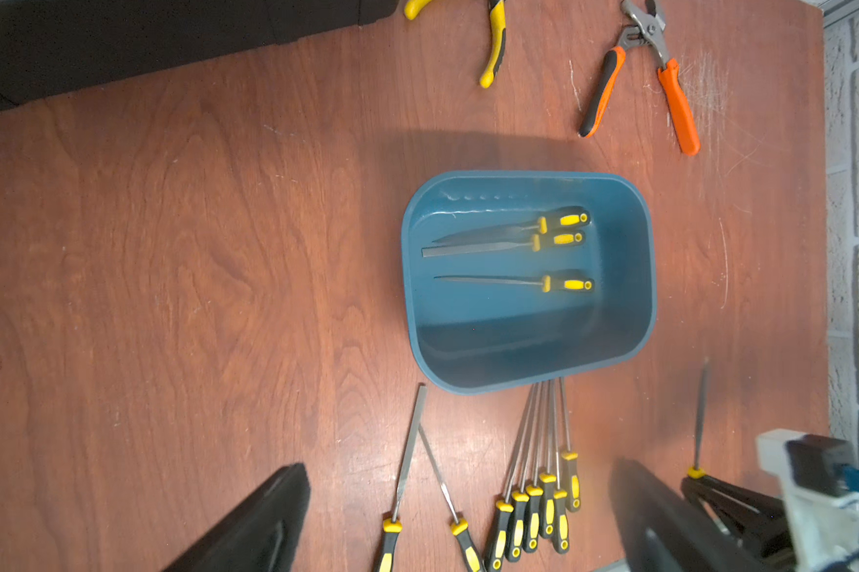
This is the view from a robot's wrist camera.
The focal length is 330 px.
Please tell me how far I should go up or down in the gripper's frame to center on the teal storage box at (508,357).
down by 11.7 cm

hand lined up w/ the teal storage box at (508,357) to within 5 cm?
nope

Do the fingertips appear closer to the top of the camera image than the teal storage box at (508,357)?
nope

